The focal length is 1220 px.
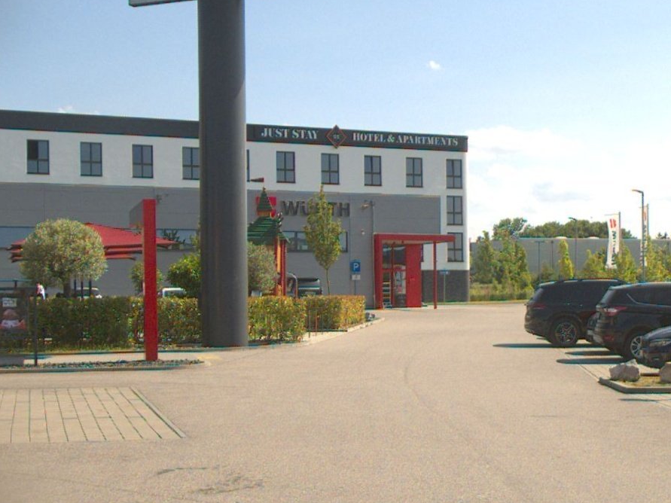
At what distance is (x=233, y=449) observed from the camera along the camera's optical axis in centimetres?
1245

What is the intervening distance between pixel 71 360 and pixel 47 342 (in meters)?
3.25

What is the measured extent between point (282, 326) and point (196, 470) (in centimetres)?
2217

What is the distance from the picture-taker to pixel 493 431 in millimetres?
13948

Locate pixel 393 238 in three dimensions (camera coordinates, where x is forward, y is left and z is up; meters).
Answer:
(74.10, -3.55, 0.75)

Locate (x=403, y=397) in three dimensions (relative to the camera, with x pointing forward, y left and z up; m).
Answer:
(18.27, -1.02, -2.10)

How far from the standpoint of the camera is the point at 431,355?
1117 inches

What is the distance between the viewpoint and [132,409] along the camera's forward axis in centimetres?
1675

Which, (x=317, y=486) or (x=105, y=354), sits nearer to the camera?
(x=317, y=486)

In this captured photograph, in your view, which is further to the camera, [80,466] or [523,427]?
[523,427]

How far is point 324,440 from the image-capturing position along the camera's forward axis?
13125 millimetres

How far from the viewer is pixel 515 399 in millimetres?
17962

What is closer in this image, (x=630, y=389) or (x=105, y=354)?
(x=630, y=389)

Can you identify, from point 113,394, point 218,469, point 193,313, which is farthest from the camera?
point 193,313

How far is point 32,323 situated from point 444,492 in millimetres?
17320

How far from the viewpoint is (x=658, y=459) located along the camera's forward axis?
1149cm

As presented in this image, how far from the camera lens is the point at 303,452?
39.8ft

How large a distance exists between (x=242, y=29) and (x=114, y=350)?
8.52m

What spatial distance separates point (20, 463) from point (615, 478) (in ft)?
17.9

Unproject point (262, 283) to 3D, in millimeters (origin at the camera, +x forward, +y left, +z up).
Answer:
(40358, 2398, -1000)

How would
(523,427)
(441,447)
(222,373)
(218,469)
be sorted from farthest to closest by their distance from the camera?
(222,373) → (523,427) → (441,447) → (218,469)

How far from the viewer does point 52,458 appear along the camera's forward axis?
11.8 meters

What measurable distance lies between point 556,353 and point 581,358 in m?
1.56
